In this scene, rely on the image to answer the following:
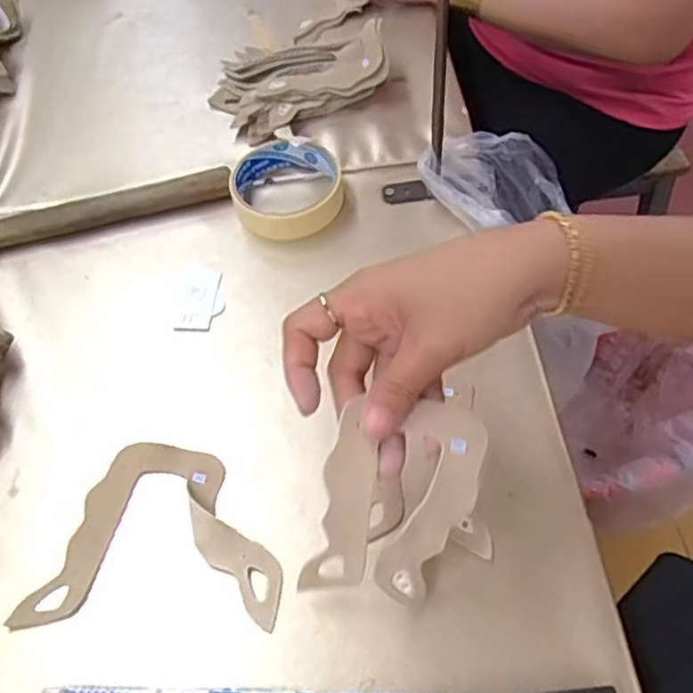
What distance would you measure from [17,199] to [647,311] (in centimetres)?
49.2

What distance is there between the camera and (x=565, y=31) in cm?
63.0

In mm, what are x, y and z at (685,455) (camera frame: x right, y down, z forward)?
(386, 124, 791)

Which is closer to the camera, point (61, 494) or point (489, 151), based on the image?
point (61, 494)

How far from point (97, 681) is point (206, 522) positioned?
94mm

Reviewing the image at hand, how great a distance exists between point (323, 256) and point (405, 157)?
0.12 m

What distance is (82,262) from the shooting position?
0.52 metres

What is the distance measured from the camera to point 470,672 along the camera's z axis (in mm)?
352

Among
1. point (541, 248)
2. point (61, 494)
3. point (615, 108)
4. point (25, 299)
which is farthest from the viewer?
point (615, 108)

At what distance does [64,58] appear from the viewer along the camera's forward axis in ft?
2.21

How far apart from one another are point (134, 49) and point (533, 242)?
53.0 cm

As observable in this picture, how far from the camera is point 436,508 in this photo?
1.094 feet

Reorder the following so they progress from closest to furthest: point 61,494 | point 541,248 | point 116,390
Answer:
1. point 541,248
2. point 61,494
3. point 116,390

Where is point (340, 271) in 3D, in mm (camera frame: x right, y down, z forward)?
(-4, -54, 498)

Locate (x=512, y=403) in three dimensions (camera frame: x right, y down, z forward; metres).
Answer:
(0.104, 0.036, 0.437)

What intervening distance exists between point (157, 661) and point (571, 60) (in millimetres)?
669

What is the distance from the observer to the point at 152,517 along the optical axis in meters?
0.41

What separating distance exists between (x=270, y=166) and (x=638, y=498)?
54.6 centimetres

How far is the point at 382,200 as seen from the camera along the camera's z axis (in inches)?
21.29

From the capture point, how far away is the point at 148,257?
51.5 cm

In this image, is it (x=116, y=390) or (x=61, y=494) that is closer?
(x=61, y=494)

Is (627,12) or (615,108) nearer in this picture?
(627,12)

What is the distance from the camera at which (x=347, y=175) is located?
559mm
